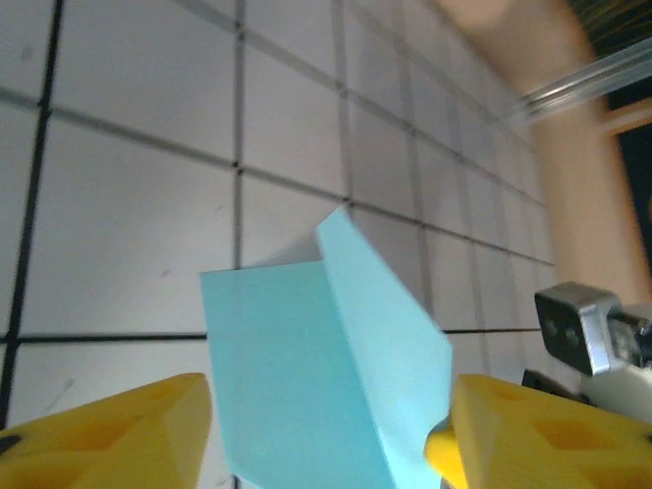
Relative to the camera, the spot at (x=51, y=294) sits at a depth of 164 mm.
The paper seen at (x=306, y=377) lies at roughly 245 mm from the camera.
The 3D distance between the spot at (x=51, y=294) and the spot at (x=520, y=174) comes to 628 mm.
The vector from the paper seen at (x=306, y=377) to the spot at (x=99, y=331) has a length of 120 mm.
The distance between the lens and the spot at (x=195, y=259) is 212 mm.
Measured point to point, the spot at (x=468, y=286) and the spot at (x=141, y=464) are 405 mm apart.
